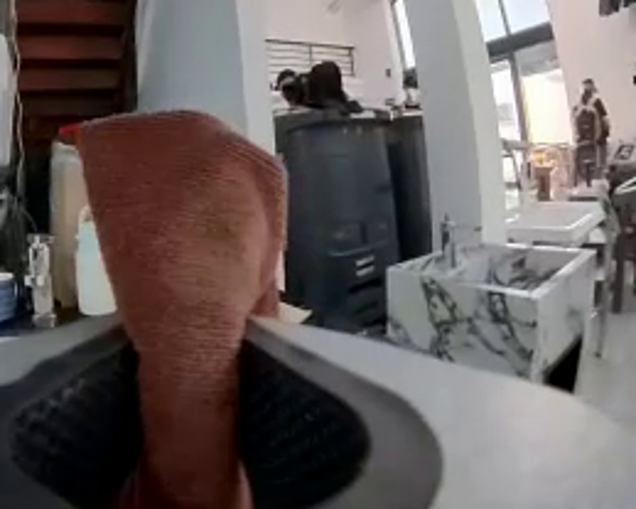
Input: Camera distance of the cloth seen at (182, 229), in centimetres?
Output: Around 9.0 centimetres.
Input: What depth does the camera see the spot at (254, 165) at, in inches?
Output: Around 4.1 inches.
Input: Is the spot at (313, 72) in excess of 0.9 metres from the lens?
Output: Yes.
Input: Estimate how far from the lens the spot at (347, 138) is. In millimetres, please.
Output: Around 1464 millimetres.
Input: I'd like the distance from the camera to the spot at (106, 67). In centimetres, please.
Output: Around 206.1 centimetres.
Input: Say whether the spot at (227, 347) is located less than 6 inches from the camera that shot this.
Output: Yes.
